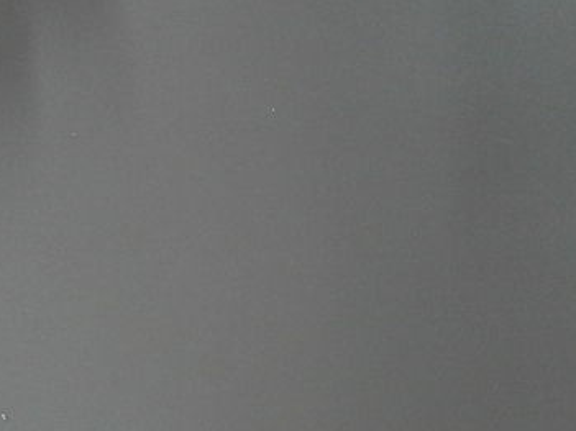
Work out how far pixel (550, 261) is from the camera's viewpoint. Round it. Pixel (550, 261) sits about 0.39 metres away.
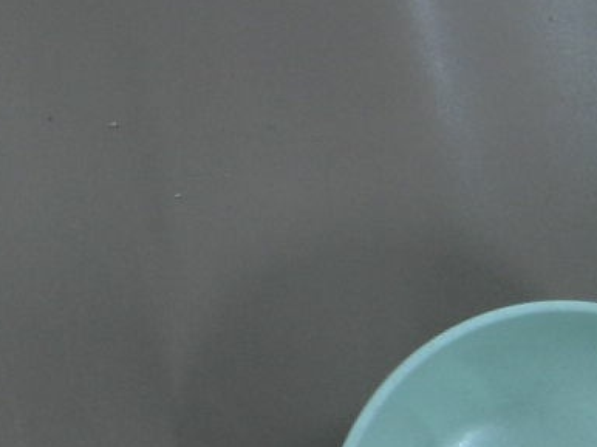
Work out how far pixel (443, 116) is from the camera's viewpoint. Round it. Pixel (443, 116) sits about 0.27 metres away.
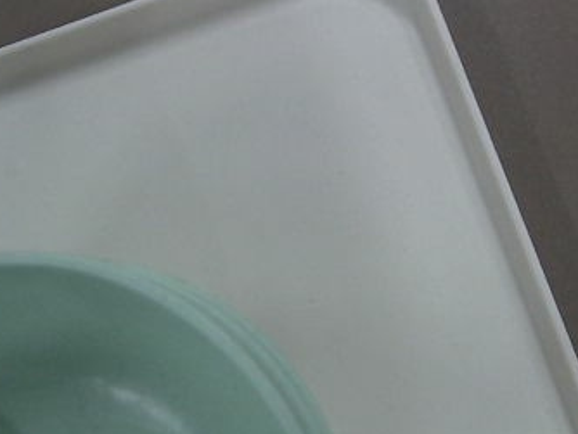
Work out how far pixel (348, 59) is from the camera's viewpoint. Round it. Pixel (348, 59) sits about 0.25 metres away.
